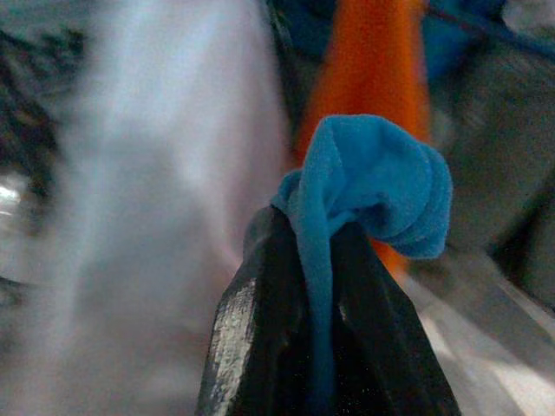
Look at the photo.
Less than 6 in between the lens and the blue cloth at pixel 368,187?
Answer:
yes
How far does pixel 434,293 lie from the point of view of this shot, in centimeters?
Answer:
around 88.4 cm
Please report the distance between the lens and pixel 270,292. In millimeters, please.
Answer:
around 60 mm
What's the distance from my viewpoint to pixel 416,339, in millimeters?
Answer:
around 59 mm
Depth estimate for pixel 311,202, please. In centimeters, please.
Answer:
around 6.9 cm
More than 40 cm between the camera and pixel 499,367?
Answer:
yes
